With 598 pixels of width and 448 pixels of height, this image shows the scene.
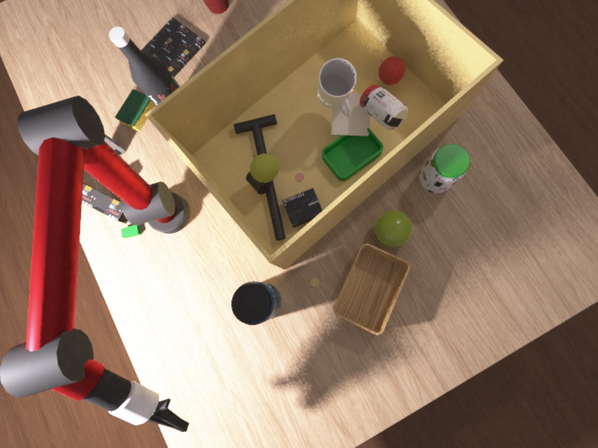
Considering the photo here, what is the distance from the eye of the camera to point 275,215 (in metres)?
0.855

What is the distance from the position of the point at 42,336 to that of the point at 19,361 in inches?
1.73

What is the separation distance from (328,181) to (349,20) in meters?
0.449

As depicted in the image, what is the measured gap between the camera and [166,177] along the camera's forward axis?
36.57 inches

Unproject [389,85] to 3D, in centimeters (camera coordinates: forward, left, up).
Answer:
(90.0, -23.3, 35.8)

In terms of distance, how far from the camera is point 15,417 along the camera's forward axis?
1447 millimetres

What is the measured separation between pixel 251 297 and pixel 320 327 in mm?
205

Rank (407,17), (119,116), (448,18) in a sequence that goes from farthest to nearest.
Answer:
(119,116)
(407,17)
(448,18)

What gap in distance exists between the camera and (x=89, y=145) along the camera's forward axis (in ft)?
1.859

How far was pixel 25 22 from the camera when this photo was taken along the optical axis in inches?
41.70

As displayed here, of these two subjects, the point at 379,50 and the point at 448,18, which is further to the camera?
the point at 379,50

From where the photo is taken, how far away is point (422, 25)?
776mm

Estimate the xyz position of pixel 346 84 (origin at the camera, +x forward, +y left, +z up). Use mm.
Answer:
(829, -114, 331)

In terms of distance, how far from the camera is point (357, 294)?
32.63 inches

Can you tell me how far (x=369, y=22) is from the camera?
3.019 ft

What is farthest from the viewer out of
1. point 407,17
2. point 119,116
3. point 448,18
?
point 119,116

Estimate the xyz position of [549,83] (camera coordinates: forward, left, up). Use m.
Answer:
(1.516, -1.099, 0.616)

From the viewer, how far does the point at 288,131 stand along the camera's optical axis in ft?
3.020

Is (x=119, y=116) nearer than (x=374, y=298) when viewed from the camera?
No

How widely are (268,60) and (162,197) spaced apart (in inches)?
16.03

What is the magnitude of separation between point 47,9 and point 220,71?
0.727m

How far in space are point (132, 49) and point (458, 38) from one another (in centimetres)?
65.9
